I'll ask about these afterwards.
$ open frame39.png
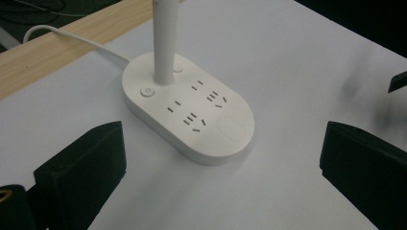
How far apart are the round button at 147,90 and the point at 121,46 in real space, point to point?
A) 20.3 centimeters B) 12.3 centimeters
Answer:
B)
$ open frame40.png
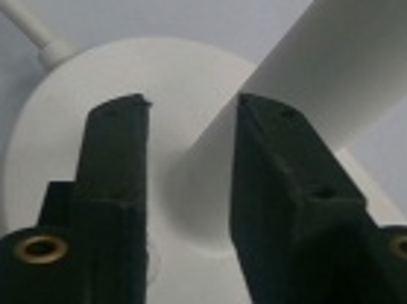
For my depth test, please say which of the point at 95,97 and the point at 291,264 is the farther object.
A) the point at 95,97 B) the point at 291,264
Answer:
A)
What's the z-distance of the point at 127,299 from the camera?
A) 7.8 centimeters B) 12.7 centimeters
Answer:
A)
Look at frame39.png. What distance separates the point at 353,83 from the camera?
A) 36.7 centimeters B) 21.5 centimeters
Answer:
A)
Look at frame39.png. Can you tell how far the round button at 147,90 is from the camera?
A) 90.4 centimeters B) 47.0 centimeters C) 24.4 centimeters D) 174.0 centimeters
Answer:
C)
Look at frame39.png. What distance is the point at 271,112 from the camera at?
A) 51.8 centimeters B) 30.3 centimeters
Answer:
B)
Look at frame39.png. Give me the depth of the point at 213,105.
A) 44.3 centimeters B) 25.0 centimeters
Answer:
B)
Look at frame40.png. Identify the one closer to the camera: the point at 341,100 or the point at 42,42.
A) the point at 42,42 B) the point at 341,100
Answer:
B)
